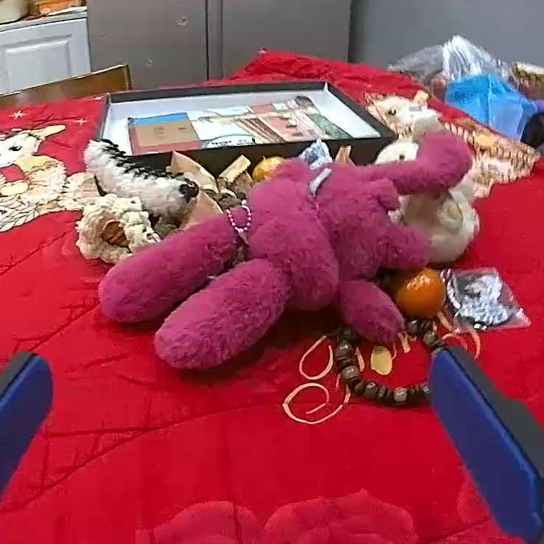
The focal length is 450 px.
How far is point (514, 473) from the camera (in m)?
0.063
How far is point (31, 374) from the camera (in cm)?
9.8
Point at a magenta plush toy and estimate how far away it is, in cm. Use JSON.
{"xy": [317, 234], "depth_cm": 25.5}
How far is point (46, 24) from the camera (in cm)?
159.5
